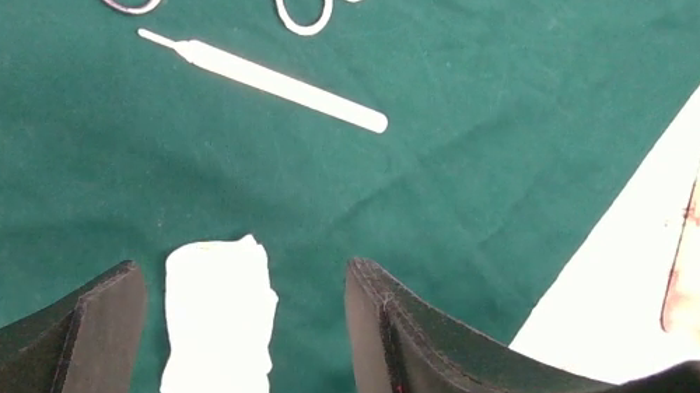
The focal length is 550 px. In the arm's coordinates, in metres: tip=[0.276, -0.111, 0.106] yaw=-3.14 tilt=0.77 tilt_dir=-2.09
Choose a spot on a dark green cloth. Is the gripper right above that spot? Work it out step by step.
Dark green cloth: at (7, 136)
Going straight down, the gripper lands at: (156, 205)
Error right in the picture ≈ -0.052 m
Error up in the picture ≈ 0.031 m
Picture right, in the arm's axes = (cos(yaw), sin(yaw)) = (cos(-3.14), sin(-3.14)) = (-1.000, -0.002)
Picture up, in the arm's axes = (-sin(yaw), cos(yaw)) = (0.002, -1.000)
Move = error right × picture right + error up × picture up = -0.052 × (-1.000, -0.002) + 0.031 × (0.002, -1.000) = (0.052, -0.031) m
New position = tip + move = (0.276, -0.111) + (0.052, -0.031) = (0.328, -0.142) m
Length of the move = √(0.052² + (-0.031)²) = 0.061 m
Lined up (within 0.02 m)? 0.061 ≥ 0.02, so no
